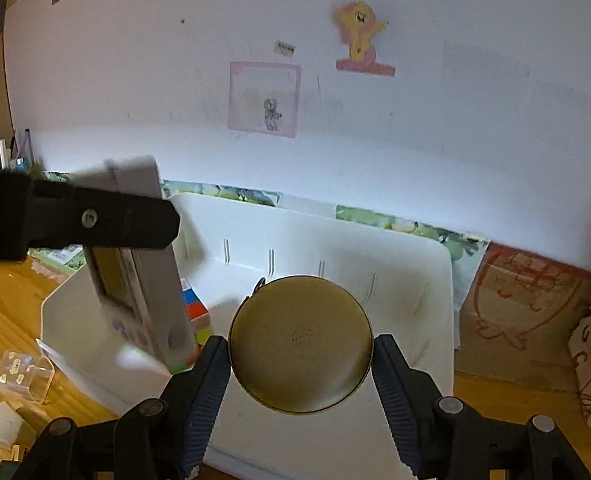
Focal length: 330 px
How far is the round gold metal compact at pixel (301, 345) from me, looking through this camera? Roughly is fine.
Roughly 11 centimeters

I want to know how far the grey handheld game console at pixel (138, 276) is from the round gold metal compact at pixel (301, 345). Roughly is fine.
Roughly 6 centimeters

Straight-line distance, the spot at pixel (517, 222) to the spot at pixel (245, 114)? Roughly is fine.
Roughly 28 centimeters

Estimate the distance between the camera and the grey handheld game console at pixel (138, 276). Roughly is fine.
Roughly 11 centimeters

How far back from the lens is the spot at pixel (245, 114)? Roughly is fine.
Roughly 30 centimeters

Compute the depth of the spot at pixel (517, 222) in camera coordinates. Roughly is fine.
Roughly 26 centimeters

